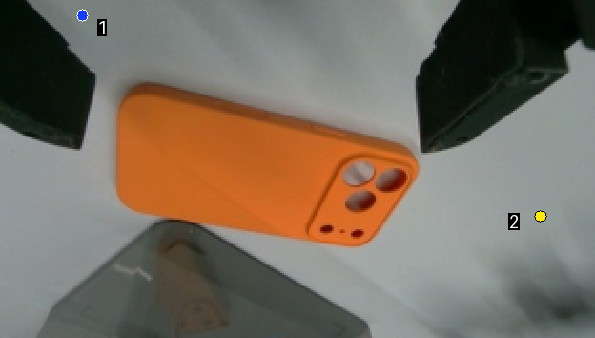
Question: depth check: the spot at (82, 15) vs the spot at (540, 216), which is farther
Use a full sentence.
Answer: Of the spot at (82, 15) and the spot at (540, 216), the one sitting further away is the spot at (540, 216).

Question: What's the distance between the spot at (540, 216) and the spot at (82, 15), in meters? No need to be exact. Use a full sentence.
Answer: The spot at (82, 15) lies at a distance from the spot at (540, 216) of about 0.29m.

